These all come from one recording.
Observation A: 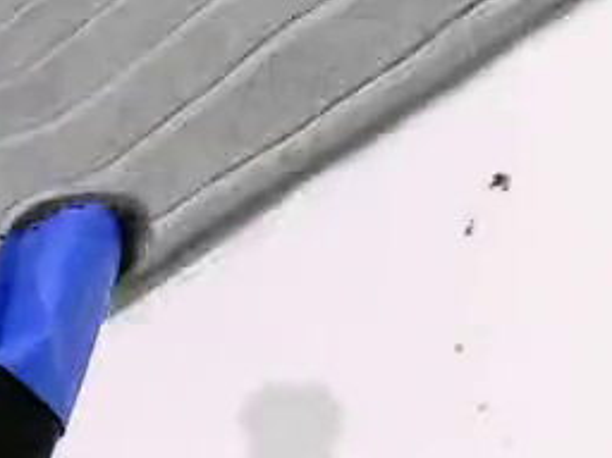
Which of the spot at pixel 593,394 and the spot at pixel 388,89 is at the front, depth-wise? Pretty sure it's the spot at pixel 593,394.
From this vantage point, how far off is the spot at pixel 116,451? It's 19.1 cm away.
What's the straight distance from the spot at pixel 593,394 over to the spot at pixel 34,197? Straight line: 12.7 cm.
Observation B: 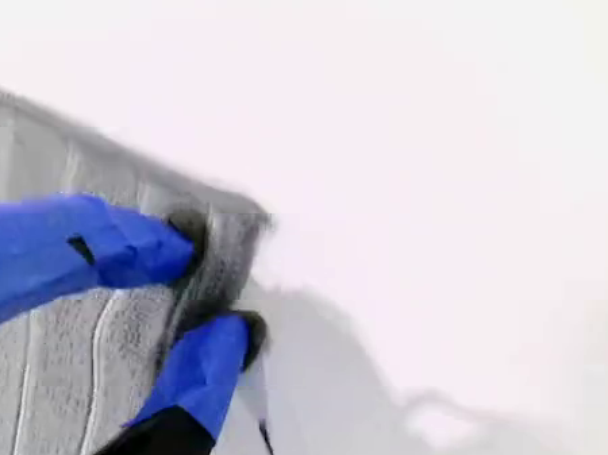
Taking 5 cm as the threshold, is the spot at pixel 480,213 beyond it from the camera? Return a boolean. True
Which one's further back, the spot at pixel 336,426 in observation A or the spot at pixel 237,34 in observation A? The spot at pixel 237,34 in observation A is more distant.
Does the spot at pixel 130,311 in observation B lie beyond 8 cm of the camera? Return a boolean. True
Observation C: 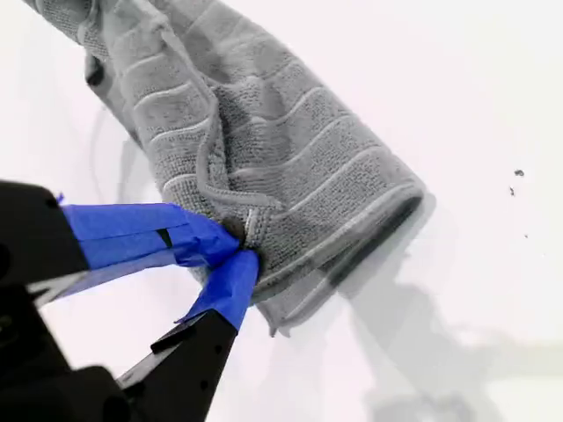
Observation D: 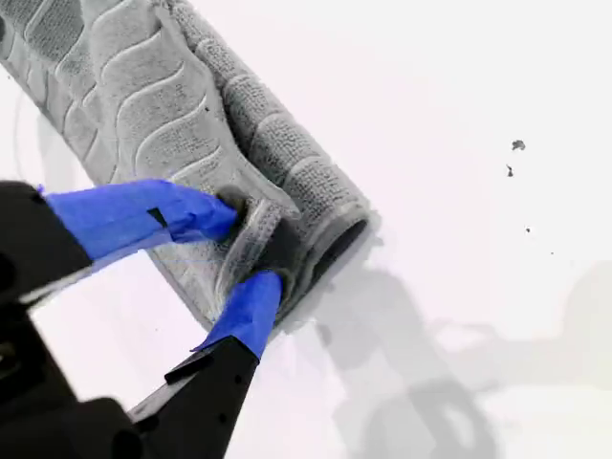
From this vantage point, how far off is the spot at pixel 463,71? Around 14.3 cm.
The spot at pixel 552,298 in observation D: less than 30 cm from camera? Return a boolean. True
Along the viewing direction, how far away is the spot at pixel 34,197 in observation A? Depth: 23.0 cm.
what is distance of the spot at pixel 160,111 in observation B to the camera Estimated at 15.2 cm.
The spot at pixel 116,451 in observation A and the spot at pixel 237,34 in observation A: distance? About 8.3 cm, straight-line.
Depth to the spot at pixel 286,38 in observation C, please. Estimated at 23.5 cm.
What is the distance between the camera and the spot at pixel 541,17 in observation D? About 12.8 cm.
